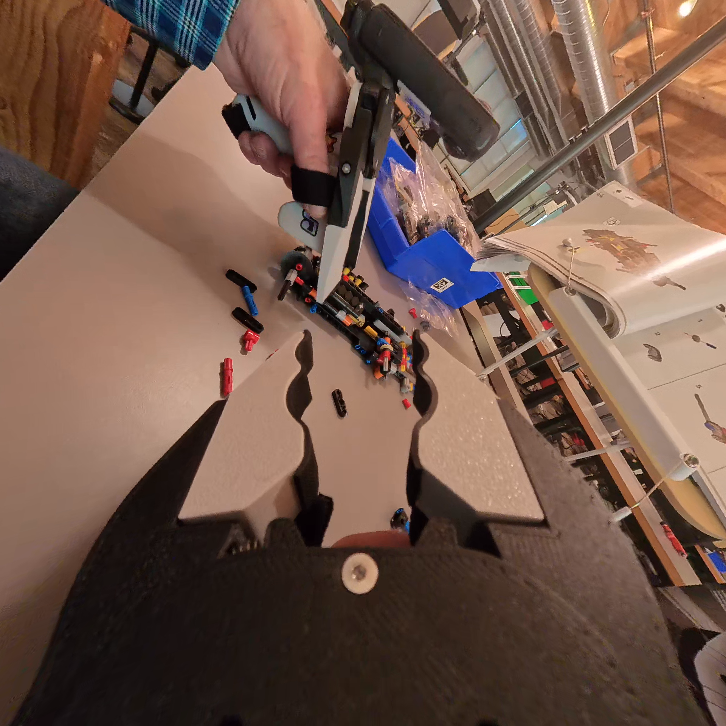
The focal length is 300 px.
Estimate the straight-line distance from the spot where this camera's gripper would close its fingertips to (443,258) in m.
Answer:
0.378

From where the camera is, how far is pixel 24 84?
47.9 cm

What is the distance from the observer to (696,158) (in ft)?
13.436

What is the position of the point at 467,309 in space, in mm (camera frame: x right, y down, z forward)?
(255, -130, 747)

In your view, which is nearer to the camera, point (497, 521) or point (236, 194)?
point (497, 521)

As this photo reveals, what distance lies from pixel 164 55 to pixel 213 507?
98.95 inches

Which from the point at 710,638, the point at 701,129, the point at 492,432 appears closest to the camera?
the point at 492,432

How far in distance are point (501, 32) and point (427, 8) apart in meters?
1.200

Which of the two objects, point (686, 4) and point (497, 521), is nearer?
point (497, 521)

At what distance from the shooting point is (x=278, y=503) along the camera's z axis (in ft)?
0.218

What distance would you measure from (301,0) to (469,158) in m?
0.141

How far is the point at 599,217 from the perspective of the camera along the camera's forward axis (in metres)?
0.426

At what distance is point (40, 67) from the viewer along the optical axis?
0.468 metres

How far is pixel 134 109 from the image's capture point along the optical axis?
4.175ft

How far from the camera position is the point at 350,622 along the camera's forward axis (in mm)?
44

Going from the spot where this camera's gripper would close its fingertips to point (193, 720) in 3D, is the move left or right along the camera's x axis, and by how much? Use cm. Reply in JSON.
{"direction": "left", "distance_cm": 2.1}

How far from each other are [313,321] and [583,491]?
0.777ft

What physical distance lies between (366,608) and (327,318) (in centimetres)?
25.8

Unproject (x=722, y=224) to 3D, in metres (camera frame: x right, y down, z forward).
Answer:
(5.156, -1.991, 4.365)

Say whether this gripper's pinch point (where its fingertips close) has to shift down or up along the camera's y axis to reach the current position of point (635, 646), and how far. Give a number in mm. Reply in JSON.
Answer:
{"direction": "down", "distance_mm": 57}

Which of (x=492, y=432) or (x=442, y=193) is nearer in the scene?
(x=492, y=432)

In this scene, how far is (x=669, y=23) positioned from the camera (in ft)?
10.904

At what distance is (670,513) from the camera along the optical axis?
6.385 ft

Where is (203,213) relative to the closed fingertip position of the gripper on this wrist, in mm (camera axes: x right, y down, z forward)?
(-126, -103, 89)

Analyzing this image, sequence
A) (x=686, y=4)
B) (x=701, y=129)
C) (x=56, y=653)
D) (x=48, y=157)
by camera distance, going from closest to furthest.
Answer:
(x=56, y=653) → (x=48, y=157) → (x=686, y=4) → (x=701, y=129)

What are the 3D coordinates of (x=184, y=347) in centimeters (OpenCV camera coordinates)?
(-10.2, -0.9, 17.4)

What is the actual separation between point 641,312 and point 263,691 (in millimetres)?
413
